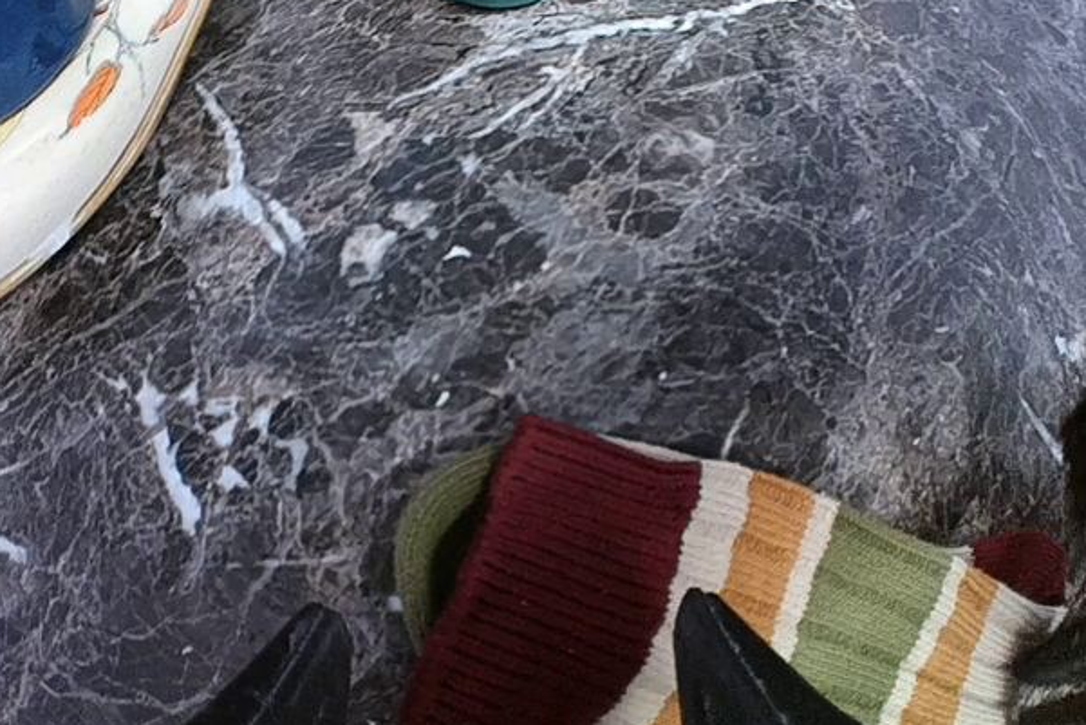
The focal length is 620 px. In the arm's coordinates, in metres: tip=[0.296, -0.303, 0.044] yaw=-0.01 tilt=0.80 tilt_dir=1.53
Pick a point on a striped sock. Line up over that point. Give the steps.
Striped sock: pixel (552, 639)
Going straight down, the gripper lands at: (508, 615)
Error right in the picture ≈ 0.008 m
Error up in the picture ≈ -0.005 m
Picture right, in the arm's axes = (cos(yaw), sin(yaw)) = (cos(-0.01), sin(-0.01)) = (1.000, -0.010)
Picture up, in the arm's axes = (-sin(yaw), cos(yaw)) = (0.010, 1.000)
Move = error right × picture right + error up × picture up = 0.008 × (1.000, -0.010) + (-0.005) × (0.010, 1.000) = (0.008, -0.005) m
New position = tip + move = (0.296, -0.303) + (0.008, -0.005) = (0.304, -0.308) m
Length of the move = √(0.008² + (-0.005)²) = 0.009 m
Lined up before moving (within 0.02 m)? 0.009 < 0.02, so yes
